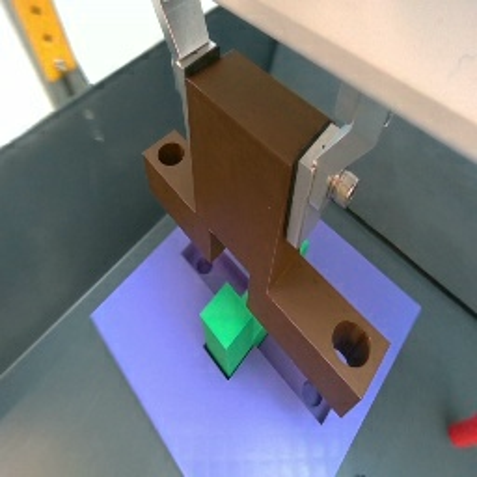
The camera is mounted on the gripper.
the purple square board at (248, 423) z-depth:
0.240 meters
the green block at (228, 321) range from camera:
0.222 meters
